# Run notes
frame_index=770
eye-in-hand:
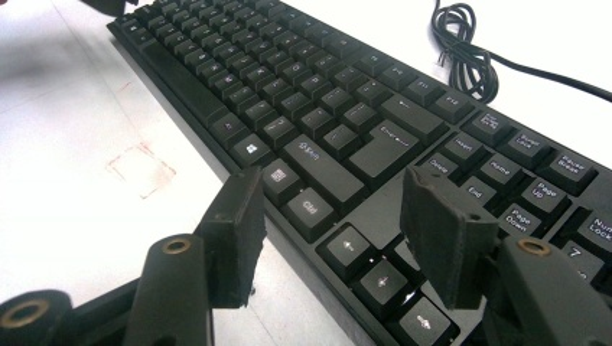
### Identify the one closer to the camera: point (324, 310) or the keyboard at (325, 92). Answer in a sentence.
Point (324, 310) is in front.

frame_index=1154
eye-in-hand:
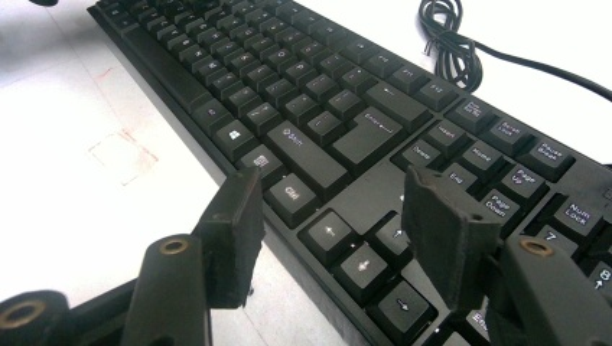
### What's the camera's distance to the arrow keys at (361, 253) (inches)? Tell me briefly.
About 4.8 inches.

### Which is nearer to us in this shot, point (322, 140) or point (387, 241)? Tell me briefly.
Point (387, 241).

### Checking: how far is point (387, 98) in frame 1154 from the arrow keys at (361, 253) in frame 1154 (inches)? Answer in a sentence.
I'd say 3.4 inches.

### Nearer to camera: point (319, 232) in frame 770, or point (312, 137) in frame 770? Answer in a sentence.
It looks like point (319, 232) in frame 770 is nearer.

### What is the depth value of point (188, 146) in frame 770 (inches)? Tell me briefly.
Roughly 7.8 inches.

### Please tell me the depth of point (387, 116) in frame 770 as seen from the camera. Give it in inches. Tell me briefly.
Roughly 6.7 inches.

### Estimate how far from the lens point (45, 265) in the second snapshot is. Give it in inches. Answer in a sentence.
Point (45, 265) in the second snapshot sits about 5.8 inches away.

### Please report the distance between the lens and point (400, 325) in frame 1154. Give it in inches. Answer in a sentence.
I'd estimate 4.2 inches.

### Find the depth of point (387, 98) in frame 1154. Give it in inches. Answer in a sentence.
It's 6.6 inches away.

